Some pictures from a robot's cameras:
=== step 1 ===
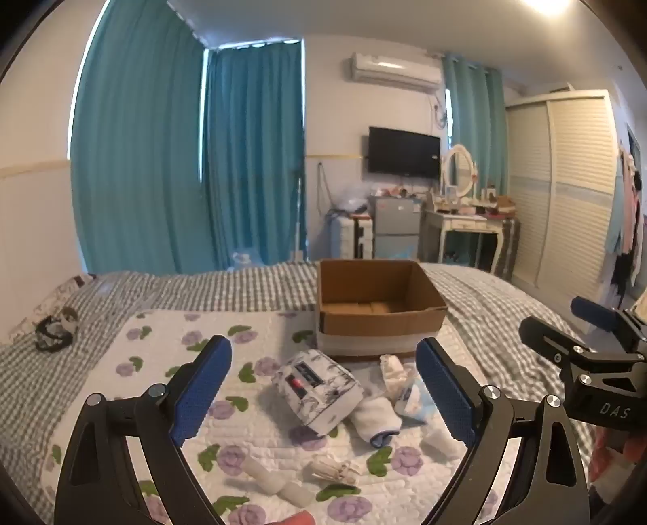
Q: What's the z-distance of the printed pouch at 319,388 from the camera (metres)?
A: Estimated at 0.277 m.
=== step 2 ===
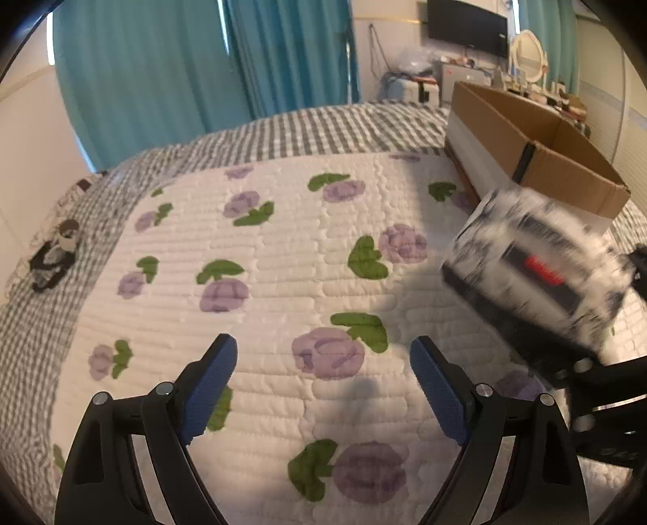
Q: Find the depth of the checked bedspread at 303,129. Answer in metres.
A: I'd say 0.368 m.
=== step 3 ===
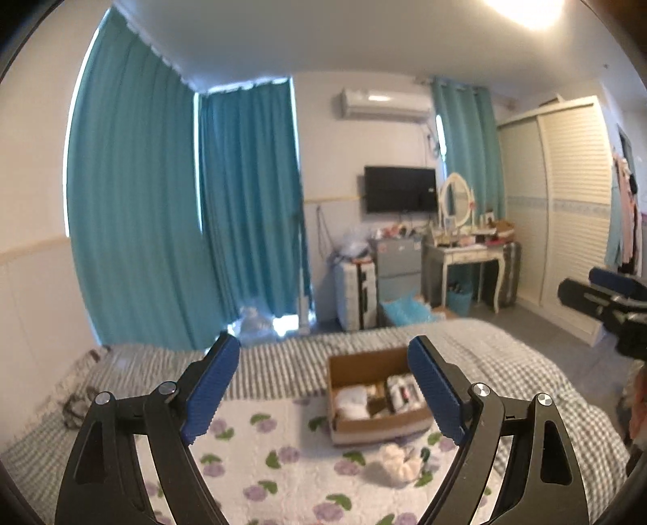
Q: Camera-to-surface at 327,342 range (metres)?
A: It's 0.777 m away.
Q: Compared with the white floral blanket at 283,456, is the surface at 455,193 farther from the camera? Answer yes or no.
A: yes
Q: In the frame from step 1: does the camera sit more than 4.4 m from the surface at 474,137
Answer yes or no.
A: no
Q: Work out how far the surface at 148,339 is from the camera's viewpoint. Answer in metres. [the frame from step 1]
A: Approximately 0.429 m.
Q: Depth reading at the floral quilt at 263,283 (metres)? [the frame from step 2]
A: 0.203 m from the camera.
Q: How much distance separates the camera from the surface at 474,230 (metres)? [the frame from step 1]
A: It's roughly 1.883 m from the lens.
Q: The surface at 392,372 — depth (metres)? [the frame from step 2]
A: Maybe 0.142 m.
